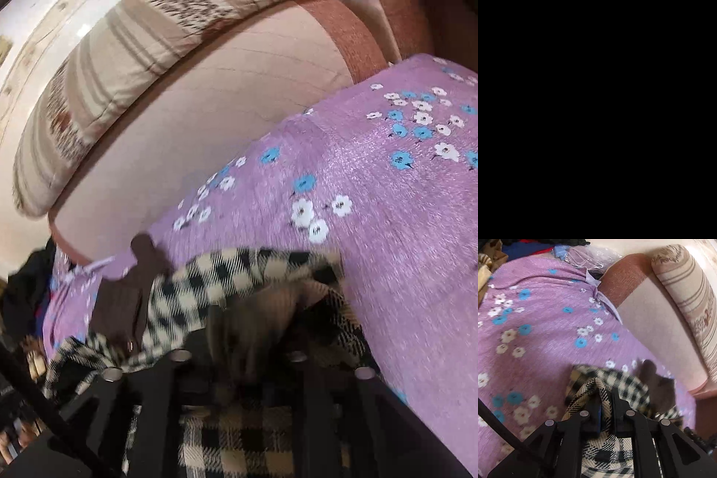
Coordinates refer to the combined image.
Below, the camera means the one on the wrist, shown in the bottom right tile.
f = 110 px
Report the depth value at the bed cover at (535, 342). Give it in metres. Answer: 0.164 metres
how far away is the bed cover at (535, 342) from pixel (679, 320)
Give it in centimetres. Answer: 39.8 centimetres
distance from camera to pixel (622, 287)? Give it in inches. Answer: 11.0 inches
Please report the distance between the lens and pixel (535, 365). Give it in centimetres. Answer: 15.4 centimetres
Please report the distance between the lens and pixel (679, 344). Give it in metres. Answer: 0.331 metres
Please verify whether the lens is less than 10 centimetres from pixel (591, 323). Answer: nope
